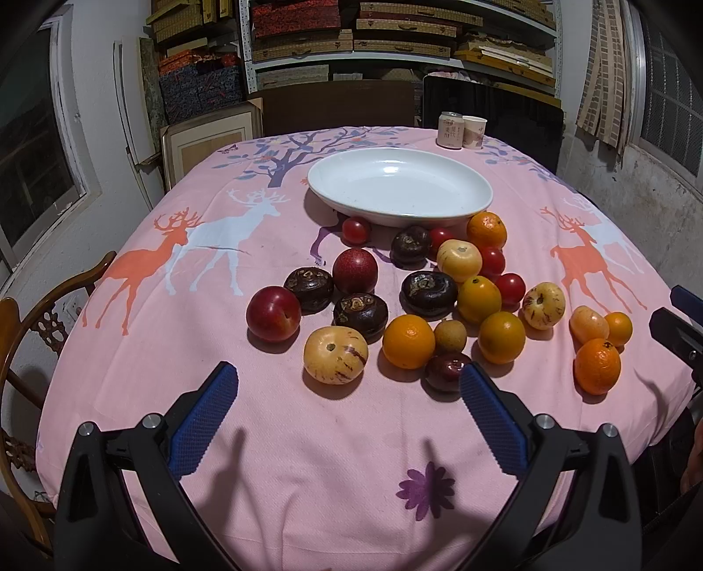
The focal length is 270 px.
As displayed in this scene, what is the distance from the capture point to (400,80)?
1.117 meters

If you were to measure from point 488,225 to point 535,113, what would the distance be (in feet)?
5.326

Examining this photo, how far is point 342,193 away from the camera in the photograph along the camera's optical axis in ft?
1.172

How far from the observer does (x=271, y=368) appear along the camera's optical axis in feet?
0.589

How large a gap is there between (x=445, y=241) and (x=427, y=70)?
5.072 ft

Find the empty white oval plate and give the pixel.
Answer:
[440, 211]

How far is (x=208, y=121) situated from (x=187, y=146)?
18.4 cm

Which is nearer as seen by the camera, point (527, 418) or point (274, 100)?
point (527, 418)

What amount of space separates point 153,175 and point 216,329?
5.338 feet

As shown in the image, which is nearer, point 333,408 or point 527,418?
point 527,418

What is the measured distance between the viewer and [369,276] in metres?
0.213

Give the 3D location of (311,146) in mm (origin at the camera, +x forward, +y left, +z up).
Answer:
(578, 85, 342)

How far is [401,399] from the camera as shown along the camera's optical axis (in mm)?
162

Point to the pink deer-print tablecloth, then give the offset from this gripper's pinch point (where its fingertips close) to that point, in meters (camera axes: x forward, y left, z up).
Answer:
(308, 461), offset (-0.002, 0.022, -0.062)

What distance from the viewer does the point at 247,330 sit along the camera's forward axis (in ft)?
0.670

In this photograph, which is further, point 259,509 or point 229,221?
point 229,221

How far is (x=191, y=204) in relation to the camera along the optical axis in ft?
1.214

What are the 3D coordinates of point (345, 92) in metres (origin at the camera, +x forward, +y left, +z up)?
(1.152, 0.010, 1.040)

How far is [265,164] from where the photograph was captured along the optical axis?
0.497m
